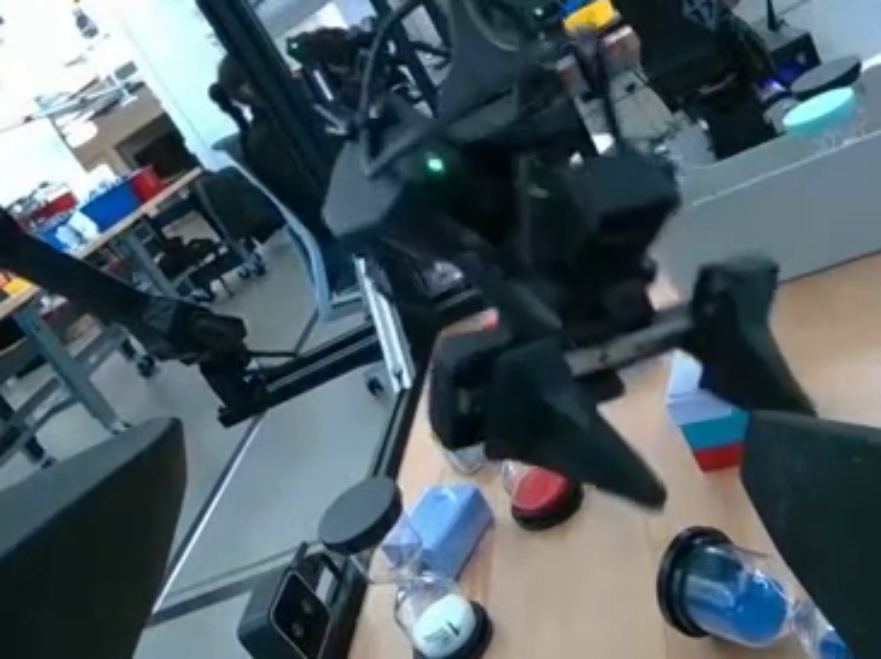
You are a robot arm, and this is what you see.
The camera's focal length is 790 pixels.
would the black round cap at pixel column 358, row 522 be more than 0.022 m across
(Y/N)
Y.
